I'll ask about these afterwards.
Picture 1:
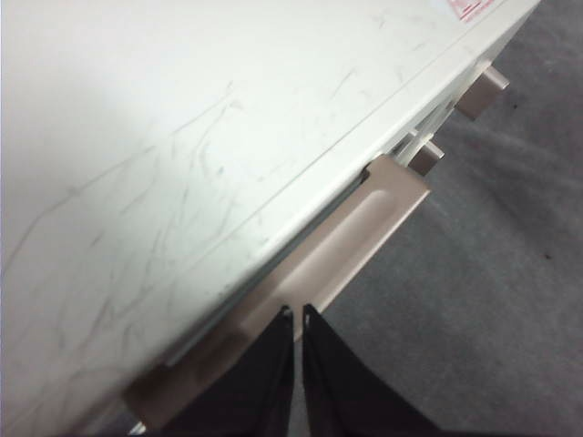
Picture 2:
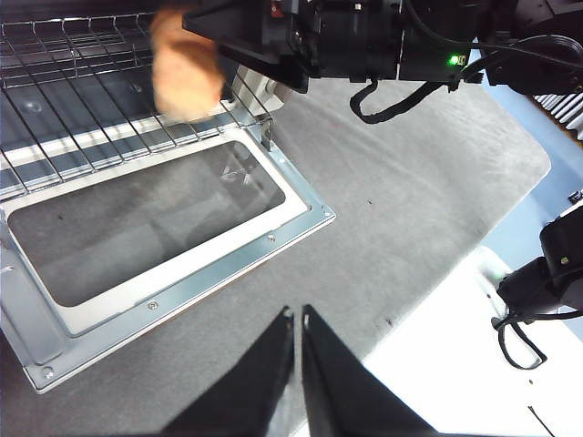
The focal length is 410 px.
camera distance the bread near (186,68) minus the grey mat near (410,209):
-262 mm
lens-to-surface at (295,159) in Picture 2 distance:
523 mm
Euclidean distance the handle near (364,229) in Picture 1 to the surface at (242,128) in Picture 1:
62 mm
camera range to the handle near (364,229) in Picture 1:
163 mm
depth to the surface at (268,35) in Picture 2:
261 mm
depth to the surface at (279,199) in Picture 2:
472 mm
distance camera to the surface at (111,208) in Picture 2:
379 mm
